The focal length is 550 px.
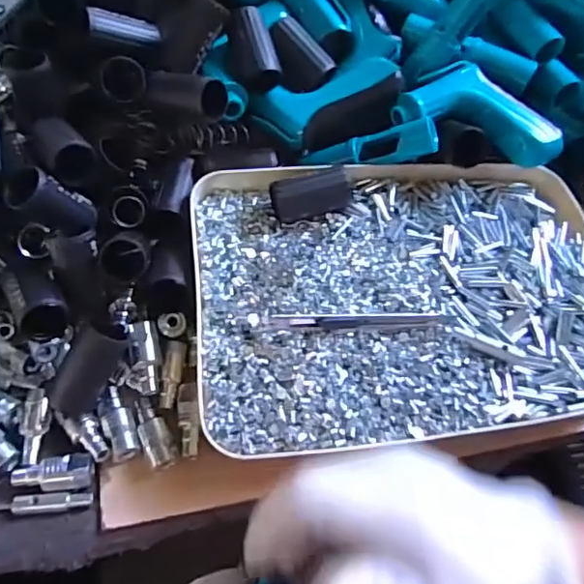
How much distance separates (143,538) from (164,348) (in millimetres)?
129

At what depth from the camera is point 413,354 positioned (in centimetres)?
39.2

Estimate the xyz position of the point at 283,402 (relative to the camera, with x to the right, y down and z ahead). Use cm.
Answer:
(-0.6, 7.1, 35.5)

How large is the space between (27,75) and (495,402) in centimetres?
41.2

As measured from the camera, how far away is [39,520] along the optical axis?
0.359 meters

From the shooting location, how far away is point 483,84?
1.531 ft

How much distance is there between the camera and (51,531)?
359 mm

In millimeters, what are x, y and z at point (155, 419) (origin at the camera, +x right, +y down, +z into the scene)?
(-97, 90, 384)

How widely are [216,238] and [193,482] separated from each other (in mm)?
179

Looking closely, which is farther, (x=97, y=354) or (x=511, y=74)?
(x=511, y=74)

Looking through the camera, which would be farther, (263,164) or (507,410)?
(263,164)

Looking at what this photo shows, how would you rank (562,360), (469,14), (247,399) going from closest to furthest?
(247,399), (562,360), (469,14)

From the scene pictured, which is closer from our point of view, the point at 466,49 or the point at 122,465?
the point at 122,465

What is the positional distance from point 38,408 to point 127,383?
0.064 meters

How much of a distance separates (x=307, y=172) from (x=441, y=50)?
0.529 ft

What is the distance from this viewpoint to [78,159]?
378mm

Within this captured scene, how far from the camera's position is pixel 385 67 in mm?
458

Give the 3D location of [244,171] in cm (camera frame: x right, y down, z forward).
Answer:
(-3.9, -9.7, 43.5)

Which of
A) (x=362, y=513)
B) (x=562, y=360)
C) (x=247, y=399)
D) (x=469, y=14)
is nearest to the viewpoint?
(x=362, y=513)

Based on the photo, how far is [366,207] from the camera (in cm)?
45.4

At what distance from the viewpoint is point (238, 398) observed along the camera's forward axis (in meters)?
0.359

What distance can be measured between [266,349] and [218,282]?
67mm

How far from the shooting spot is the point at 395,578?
0.726 feet
